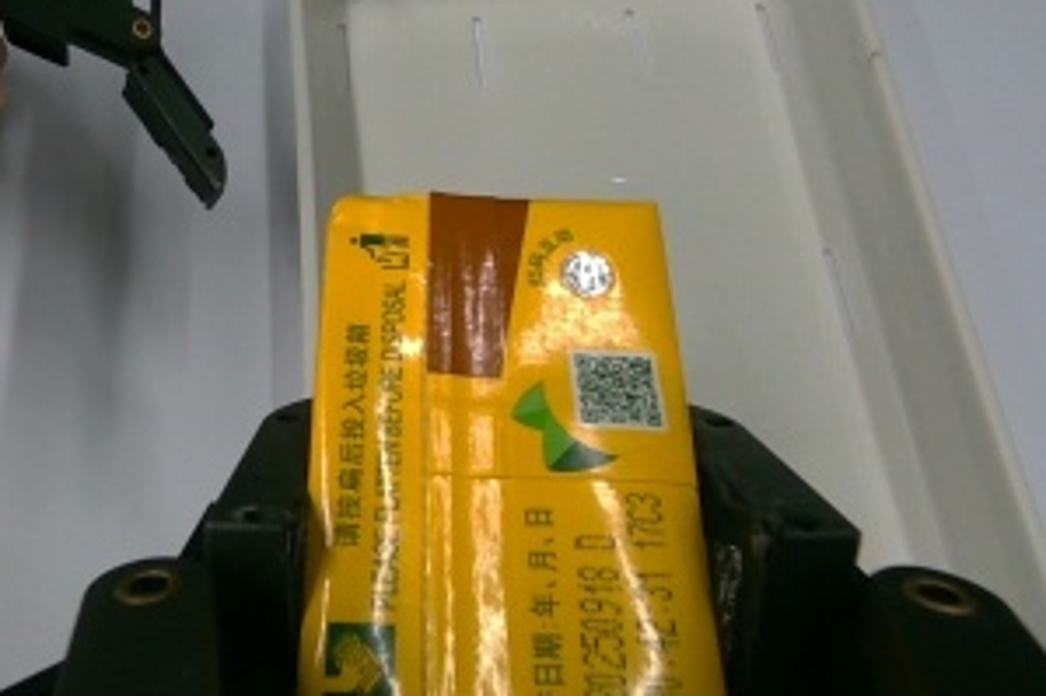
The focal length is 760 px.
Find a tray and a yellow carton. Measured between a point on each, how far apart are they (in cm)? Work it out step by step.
Tray: pixel (690, 92), depth ≈ 30.8 cm
Yellow carton: pixel (509, 648), depth ≈ 7.6 cm
Difference across the image ≈ 18.1 cm
Depth difference = 30.8 − 7.6 = 23.2 cm
Total distance = √(difference across the image² + depth difference²) = √(18.1² + 23.2²) = 29.4 cm
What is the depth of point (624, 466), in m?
0.082
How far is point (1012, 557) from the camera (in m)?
0.218
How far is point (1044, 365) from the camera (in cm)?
27.3
